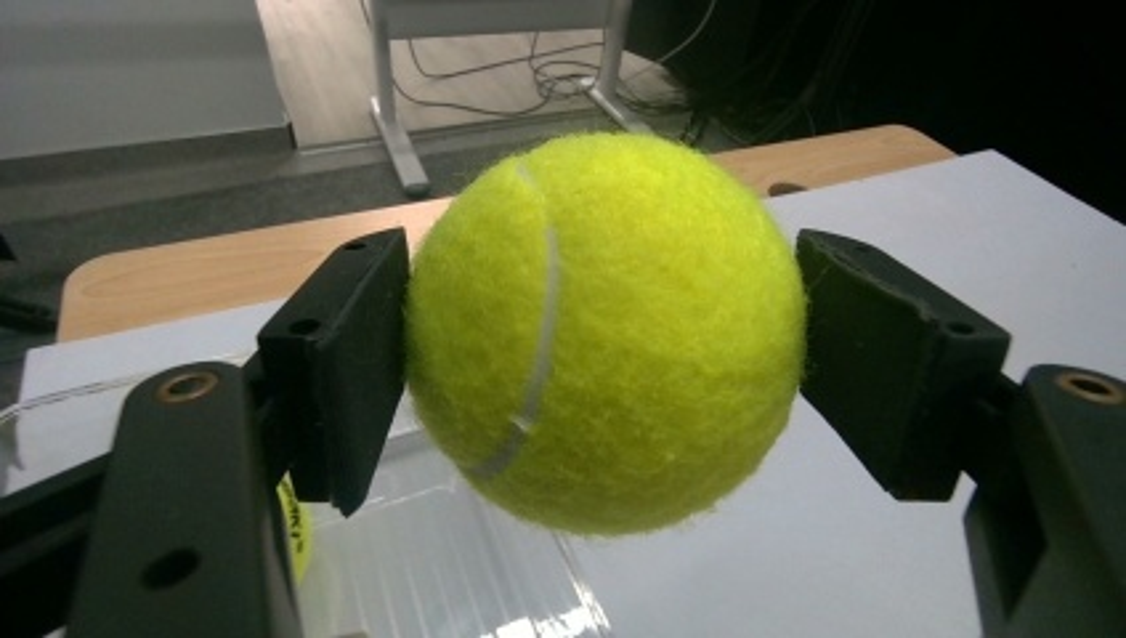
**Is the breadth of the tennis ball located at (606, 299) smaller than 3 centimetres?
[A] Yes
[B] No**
B

